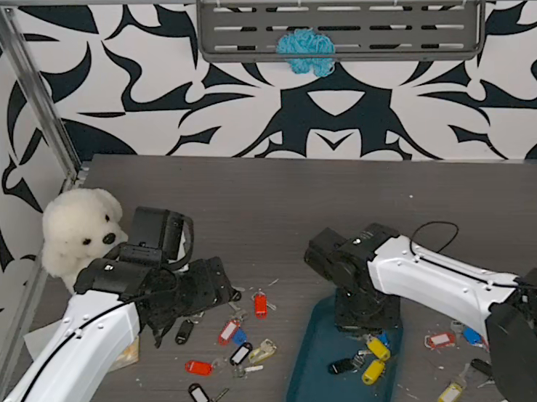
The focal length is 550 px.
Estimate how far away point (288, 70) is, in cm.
94.4
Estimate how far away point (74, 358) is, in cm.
49.2
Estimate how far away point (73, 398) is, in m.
0.474
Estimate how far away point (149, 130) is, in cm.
119.0
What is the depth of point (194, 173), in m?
1.221
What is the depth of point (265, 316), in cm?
98.4
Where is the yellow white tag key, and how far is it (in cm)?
(451, 394), 89.7 cm
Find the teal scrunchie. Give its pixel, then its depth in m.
(299, 41), 0.923 m
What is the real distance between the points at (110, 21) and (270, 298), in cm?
58.5
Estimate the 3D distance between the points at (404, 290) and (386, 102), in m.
0.596
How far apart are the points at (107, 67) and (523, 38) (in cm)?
79.5
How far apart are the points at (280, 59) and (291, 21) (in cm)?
7.5
